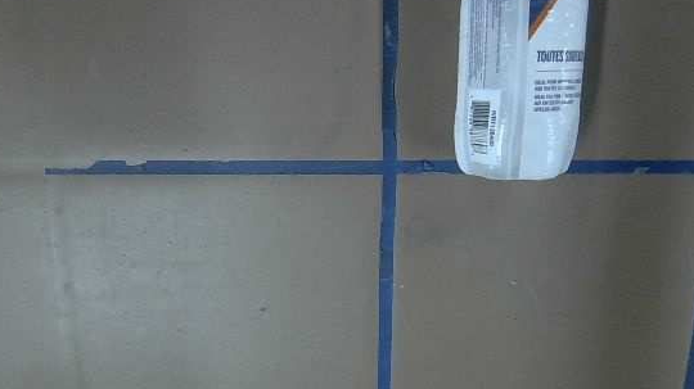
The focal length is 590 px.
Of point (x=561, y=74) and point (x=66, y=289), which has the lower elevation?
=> Point (x=66, y=289).
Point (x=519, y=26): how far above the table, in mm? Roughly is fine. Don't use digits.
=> Seventy-one millimetres.
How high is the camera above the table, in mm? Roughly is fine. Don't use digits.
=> Four hundred twenty-four millimetres.
